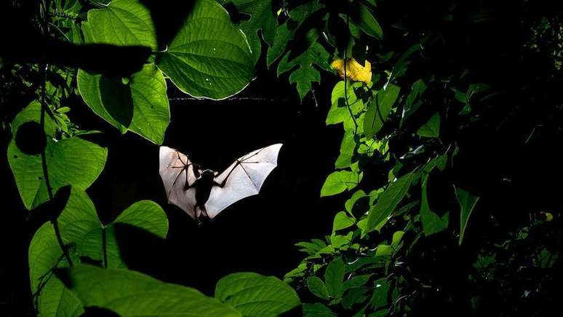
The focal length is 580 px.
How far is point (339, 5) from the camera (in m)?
1.332
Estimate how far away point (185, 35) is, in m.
1.000
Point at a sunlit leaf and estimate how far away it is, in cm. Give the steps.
Pixel: (57, 160)
Endpoints: (8, 157), (103, 166)
Size in the image = sqrt((103 - 8)^2 + (166 - 157)^2) = 95 px
Actual size ≈ 17.0 cm
Depth = focal length * actual size / size in the image = 580 * 17.0 / 95 = 103.8 cm
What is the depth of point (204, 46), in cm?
100.2
